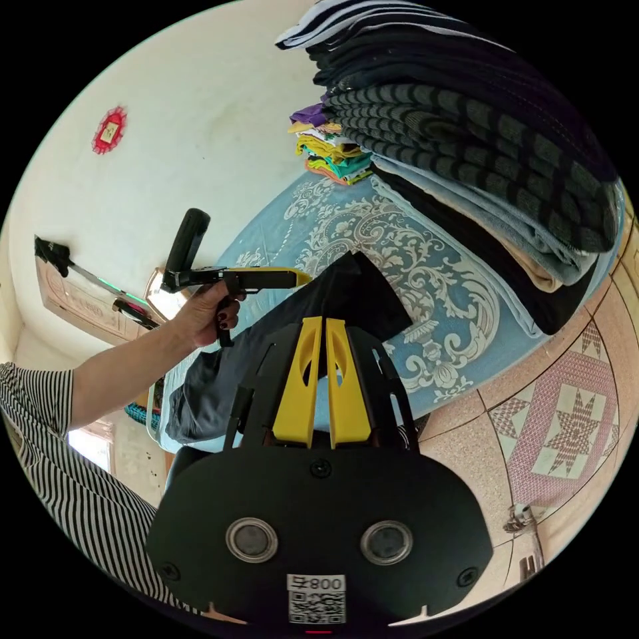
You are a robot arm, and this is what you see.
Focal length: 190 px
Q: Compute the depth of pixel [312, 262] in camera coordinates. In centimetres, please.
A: ~39.8 centimetres.
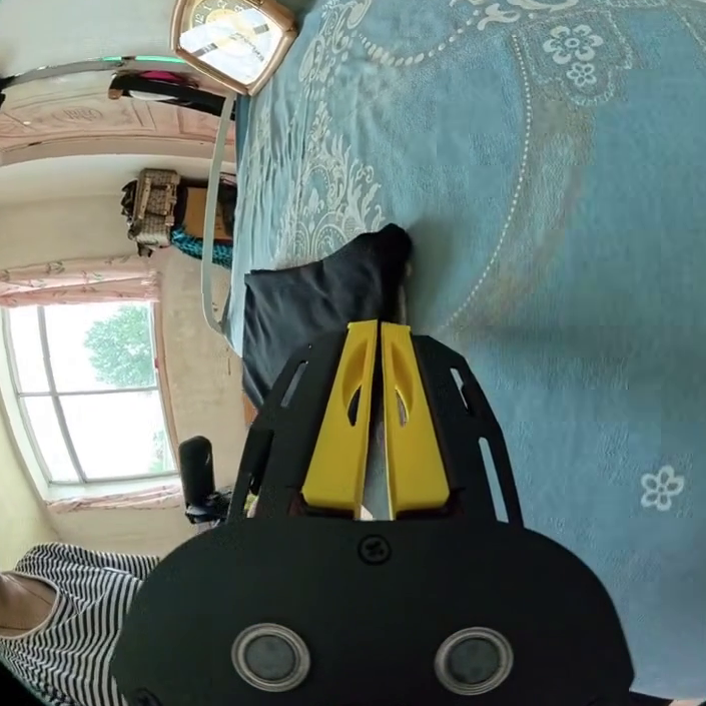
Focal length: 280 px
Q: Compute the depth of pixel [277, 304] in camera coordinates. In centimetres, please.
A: ~36.8 centimetres.
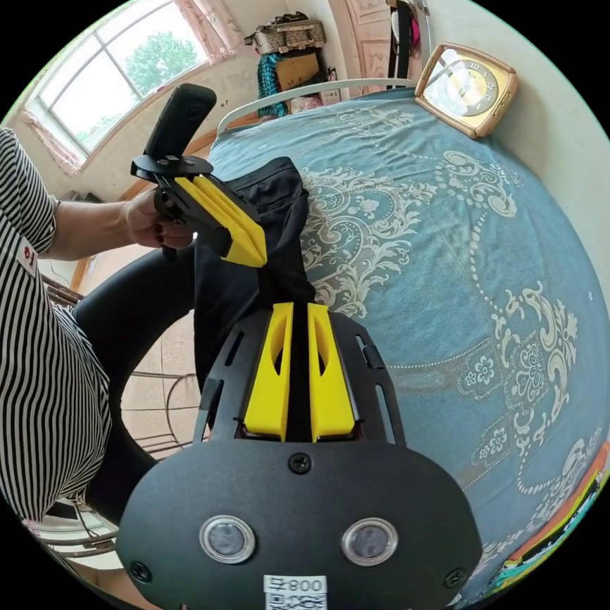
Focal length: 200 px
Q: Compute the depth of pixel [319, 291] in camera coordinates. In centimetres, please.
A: ~28.8 centimetres.
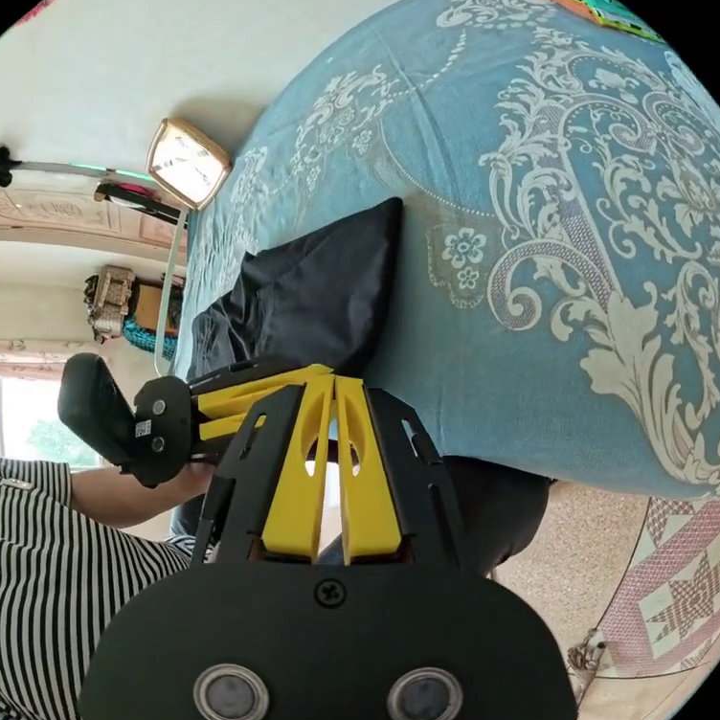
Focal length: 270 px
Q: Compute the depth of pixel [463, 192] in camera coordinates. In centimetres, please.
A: ~21.7 centimetres.
